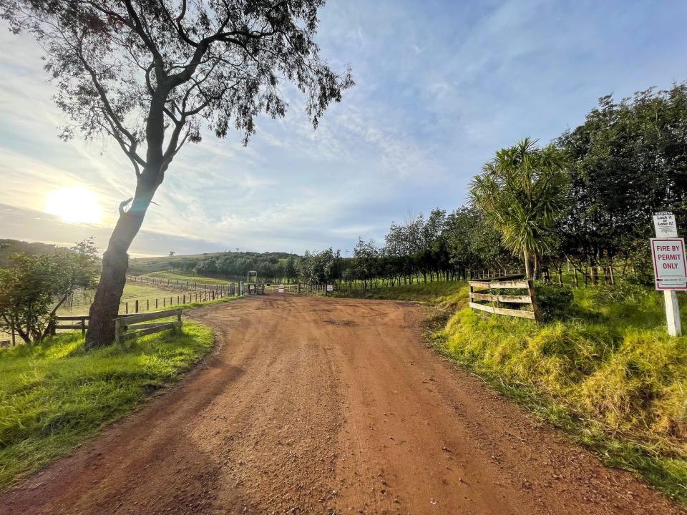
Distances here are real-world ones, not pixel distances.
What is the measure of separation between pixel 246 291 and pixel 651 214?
118 feet

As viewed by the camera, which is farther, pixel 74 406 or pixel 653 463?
pixel 74 406

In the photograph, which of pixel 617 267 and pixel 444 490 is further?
pixel 617 267

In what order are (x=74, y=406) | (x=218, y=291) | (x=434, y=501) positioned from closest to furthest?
1. (x=434, y=501)
2. (x=74, y=406)
3. (x=218, y=291)

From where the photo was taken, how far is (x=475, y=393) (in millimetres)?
4605

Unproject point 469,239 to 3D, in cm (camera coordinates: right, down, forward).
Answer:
(989, -138, 2023)

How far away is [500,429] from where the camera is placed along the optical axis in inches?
140

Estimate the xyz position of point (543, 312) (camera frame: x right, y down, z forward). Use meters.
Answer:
(4.97, 1.36, 6.39)

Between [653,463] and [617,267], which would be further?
[617,267]

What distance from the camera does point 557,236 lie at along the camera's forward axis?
38.5 ft

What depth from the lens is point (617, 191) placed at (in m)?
9.55

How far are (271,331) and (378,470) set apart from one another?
7832 millimetres

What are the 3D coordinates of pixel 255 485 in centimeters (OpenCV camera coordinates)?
(-88, 229, 258)

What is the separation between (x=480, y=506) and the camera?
235 centimetres

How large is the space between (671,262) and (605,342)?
189cm

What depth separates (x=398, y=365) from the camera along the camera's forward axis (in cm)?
605

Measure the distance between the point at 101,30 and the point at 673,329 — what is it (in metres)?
16.4

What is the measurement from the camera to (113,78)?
9.27 meters

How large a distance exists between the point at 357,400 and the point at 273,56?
460 inches

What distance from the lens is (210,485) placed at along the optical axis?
102 inches

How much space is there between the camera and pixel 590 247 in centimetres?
1145

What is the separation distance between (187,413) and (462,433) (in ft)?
13.4

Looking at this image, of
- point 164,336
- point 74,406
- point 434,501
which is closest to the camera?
point 434,501
